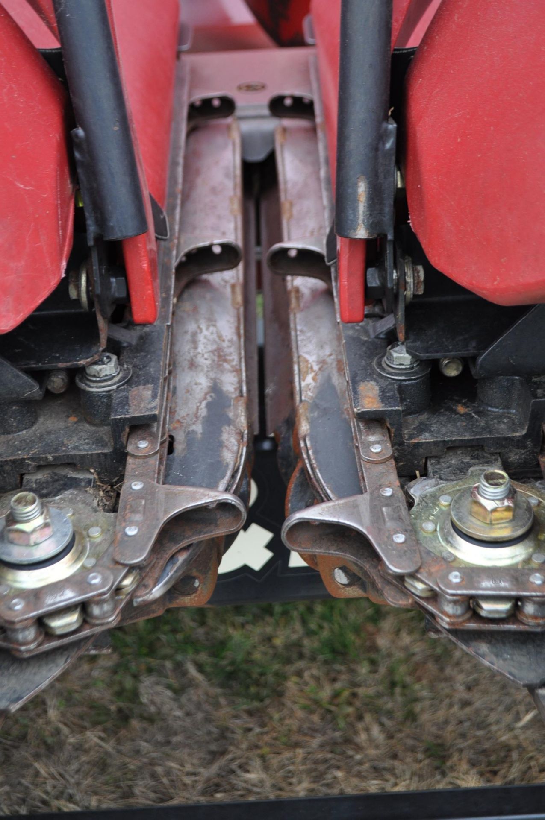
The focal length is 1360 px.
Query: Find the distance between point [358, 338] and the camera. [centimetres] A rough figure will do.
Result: 110 centimetres
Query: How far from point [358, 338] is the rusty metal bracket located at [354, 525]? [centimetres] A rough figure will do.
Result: 23 centimetres
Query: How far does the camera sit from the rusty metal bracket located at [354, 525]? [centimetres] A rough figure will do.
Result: 91 centimetres
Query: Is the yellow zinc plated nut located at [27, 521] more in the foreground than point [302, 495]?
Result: yes
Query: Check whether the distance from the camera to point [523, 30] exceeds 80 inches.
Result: no
